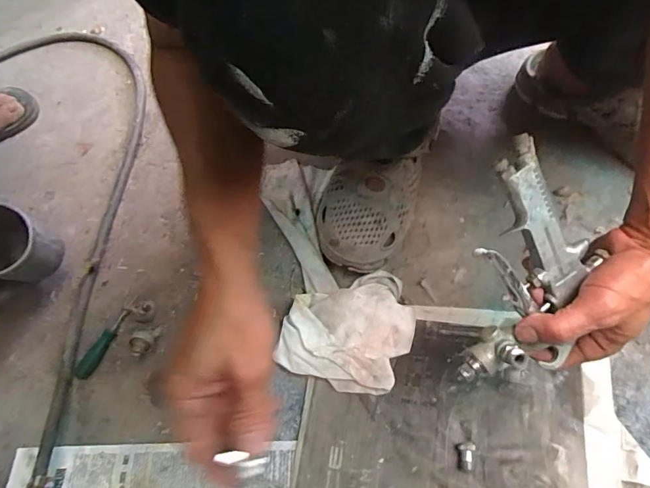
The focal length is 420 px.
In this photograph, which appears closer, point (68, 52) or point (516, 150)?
point (516, 150)

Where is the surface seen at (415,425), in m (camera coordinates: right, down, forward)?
(0.094, 0.187, 0.431)

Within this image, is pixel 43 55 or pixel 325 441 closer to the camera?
pixel 325 441

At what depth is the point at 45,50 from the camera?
0.830m

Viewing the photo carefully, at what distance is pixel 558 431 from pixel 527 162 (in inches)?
10.88

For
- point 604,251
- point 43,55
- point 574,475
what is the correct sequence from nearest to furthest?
point 604,251 < point 574,475 < point 43,55

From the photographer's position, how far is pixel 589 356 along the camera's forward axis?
30.8 centimetres

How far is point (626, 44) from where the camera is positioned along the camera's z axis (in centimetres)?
36.0

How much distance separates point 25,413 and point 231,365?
412mm

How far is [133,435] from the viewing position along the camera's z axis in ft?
1.582

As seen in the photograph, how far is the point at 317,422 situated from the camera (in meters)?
0.448

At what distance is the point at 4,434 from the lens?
52.7 cm

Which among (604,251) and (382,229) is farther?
(382,229)

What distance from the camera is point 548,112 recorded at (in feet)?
1.761

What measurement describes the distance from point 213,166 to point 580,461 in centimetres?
42.2

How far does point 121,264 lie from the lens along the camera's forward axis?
0.590 meters

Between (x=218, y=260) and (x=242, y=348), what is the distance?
6.2cm

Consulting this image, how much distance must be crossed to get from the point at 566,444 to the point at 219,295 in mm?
356

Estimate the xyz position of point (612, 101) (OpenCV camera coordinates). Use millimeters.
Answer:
(319, -158, 450)

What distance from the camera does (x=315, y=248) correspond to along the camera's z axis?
524mm

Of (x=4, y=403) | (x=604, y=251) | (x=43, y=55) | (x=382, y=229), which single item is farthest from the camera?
(x=43, y=55)

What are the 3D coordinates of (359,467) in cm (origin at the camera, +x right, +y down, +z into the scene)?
(3.6, 22.4, 42.4)

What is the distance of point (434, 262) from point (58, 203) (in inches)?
22.70
